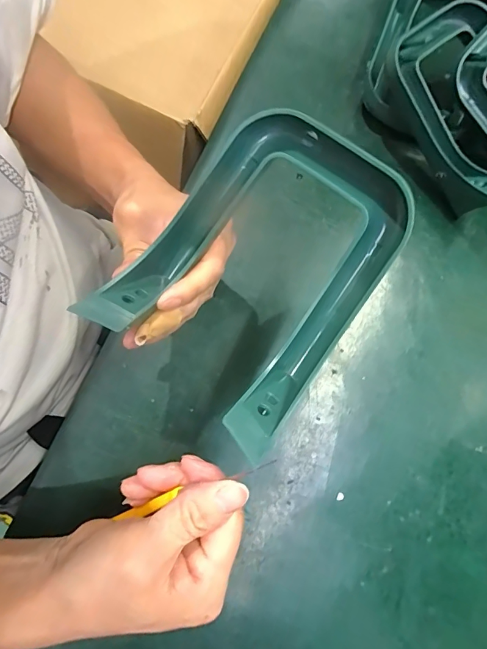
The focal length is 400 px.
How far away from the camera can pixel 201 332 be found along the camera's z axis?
34.2cm

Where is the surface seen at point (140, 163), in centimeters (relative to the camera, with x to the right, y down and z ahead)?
(-7.8, -12.2, 30.5)

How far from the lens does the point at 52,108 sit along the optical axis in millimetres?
317

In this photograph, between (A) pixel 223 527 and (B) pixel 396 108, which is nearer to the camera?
(A) pixel 223 527

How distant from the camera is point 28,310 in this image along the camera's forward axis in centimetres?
31.7

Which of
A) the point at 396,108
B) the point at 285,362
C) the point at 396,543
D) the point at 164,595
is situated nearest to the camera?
the point at 164,595

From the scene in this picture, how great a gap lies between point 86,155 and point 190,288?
0.548ft

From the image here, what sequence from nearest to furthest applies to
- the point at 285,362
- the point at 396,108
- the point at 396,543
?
1. the point at 285,362
2. the point at 396,543
3. the point at 396,108

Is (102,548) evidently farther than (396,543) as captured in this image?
No

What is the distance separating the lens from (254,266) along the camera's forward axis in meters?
0.359

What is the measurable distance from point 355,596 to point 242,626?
8.7 cm

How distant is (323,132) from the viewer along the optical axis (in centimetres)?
21.3

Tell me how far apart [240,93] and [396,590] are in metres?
0.461

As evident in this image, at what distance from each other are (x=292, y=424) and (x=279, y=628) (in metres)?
0.147

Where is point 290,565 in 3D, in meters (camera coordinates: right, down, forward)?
(0.036, 0.185, 0.309)

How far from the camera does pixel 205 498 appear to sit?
0.656 feet

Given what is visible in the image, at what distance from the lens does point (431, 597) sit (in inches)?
11.86

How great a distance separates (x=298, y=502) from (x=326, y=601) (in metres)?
0.072

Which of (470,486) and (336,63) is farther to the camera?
(336,63)

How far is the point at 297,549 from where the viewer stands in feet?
1.022

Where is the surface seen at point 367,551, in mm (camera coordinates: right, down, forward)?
(95, 176, 311)

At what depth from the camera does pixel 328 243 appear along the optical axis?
1.193ft
